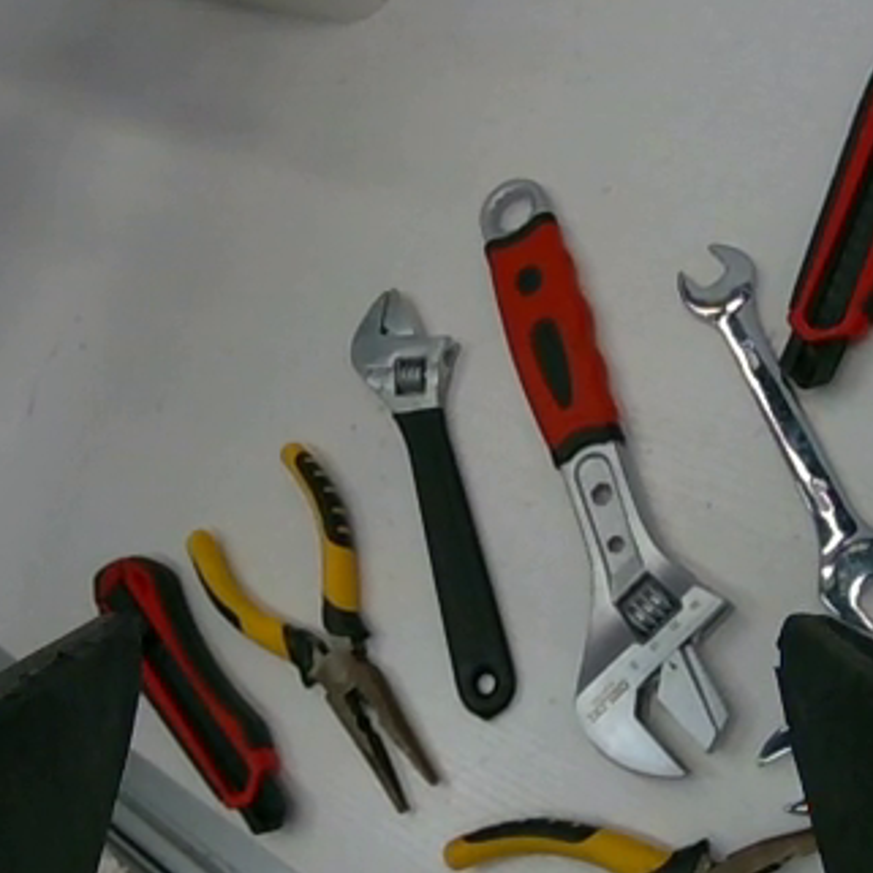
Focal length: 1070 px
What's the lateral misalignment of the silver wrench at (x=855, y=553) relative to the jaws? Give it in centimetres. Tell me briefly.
It's 13.2 cm right.
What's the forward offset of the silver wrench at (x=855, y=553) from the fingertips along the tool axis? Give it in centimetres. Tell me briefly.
Estimated 13.4 cm.
